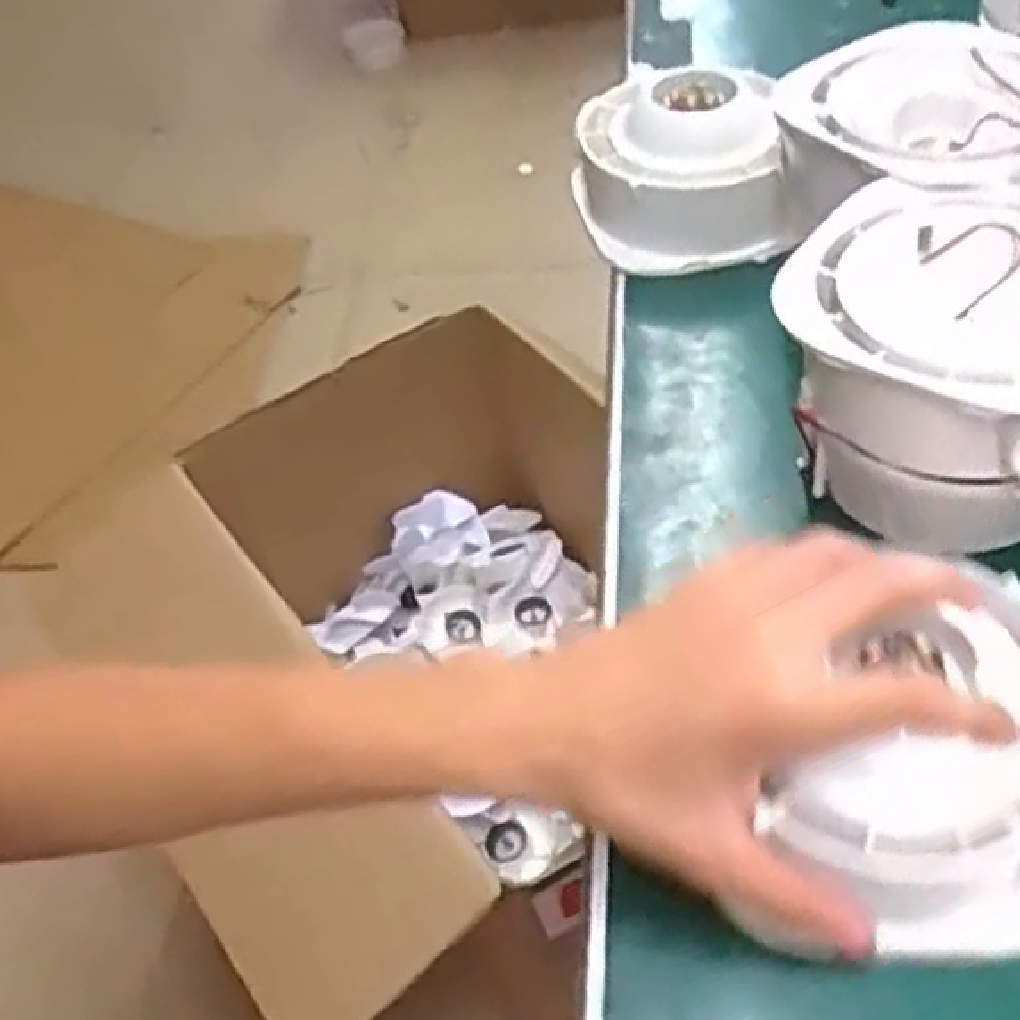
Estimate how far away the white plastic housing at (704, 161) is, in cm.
66.9
